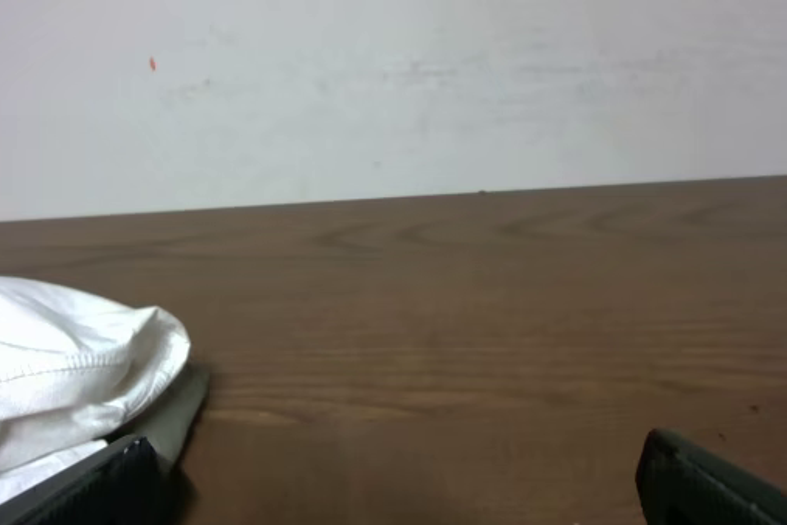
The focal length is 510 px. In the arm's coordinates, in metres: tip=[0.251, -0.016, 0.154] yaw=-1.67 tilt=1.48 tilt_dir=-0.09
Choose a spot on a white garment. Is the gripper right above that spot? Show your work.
White garment: pixel (30, 364)
Spot straight below the gripper: below the image
Error right in the image ≈ -0.147 m
Error up in the image ≈ 0.091 m
Image right, in the arm's axes = (cos(yaw), sin(yaw)) = (cos(-1.67), sin(-1.67)) = (-0.099, -0.995)
Image up, in the arm's axes = (-sin(yaw), cos(yaw)) = (0.995, -0.099)
Move = error right × image right + error up × image up = -0.147 × (-0.099, -0.995) + 0.091 × (0.995, -0.099) = (0.105, 0.137) m
Goal = tip + move = (0.251, -0.016) + (0.105, 0.137) = (0.356, 0.121) m
Distance to move = √(0.105² + 0.137²) = 0.173 m
Lined up (within 0.02 m)? 0.173 ≥ 0.02, so no
